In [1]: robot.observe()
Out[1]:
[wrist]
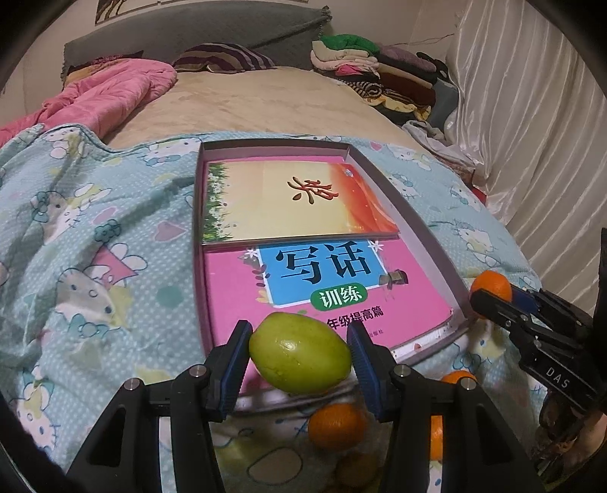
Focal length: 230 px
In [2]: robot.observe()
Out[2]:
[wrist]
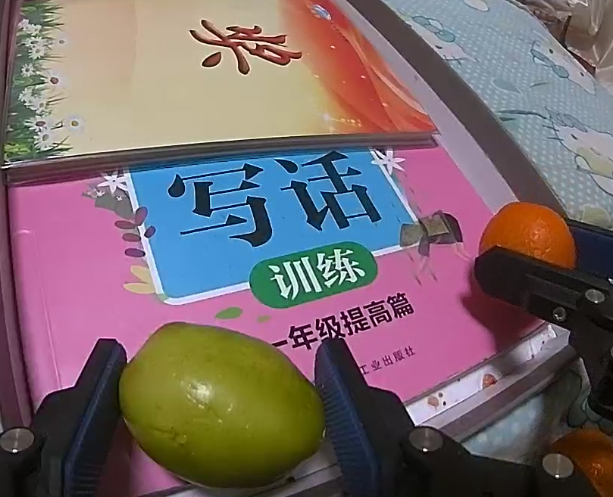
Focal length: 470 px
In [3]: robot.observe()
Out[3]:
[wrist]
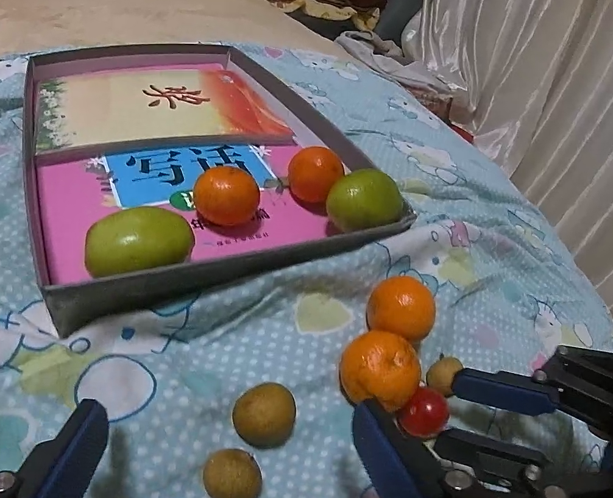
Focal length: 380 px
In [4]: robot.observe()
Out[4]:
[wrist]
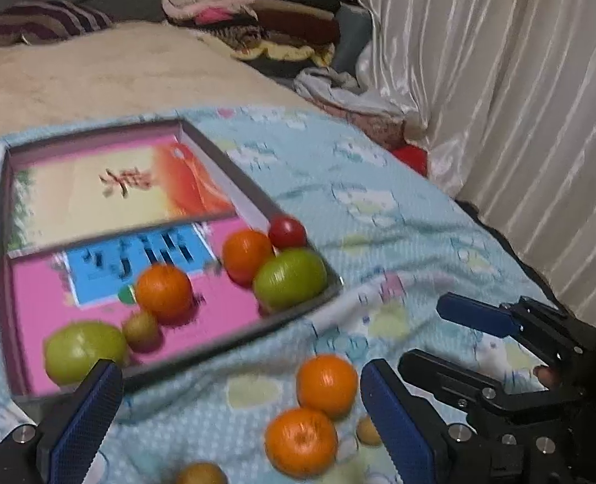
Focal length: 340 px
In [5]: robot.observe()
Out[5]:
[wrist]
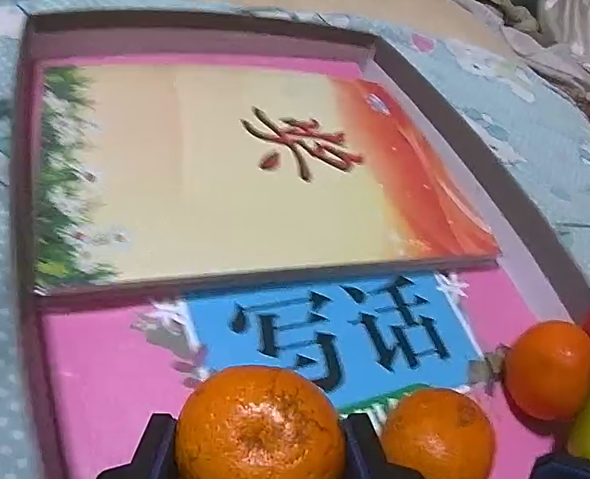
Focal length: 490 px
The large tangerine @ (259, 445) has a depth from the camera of 0.096 m.
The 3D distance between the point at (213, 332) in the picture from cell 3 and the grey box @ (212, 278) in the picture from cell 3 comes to 0.027 m.
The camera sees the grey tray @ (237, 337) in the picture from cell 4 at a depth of 0.185 m.
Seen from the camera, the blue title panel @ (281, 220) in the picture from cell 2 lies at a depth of 0.179 m.
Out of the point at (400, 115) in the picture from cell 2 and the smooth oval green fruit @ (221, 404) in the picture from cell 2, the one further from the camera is the point at (400, 115) in the picture from cell 2.
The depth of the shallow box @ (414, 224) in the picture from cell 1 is 0.244 m.
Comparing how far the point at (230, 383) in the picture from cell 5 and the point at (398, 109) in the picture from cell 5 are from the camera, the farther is the point at (398, 109) in the picture from cell 5.
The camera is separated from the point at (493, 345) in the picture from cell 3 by 0.237 m.
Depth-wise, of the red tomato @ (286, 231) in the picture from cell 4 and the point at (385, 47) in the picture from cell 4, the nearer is the red tomato @ (286, 231) in the picture from cell 4.
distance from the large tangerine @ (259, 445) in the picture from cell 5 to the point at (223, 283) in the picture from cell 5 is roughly 0.079 m
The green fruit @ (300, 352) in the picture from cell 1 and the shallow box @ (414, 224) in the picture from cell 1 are 0.216 m apart.
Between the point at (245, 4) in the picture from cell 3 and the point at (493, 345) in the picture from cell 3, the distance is 0.949 m.
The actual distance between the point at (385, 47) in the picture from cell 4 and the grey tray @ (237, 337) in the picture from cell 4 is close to 1.868 m.
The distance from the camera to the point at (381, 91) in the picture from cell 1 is 1.140 m.
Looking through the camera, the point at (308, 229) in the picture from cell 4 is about 0.322 m away.
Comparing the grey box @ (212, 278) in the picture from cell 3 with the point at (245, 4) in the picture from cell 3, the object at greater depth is the point at (245, 4) in the picture from cell 3.
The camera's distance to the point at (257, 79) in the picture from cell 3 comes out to 0.365 m.
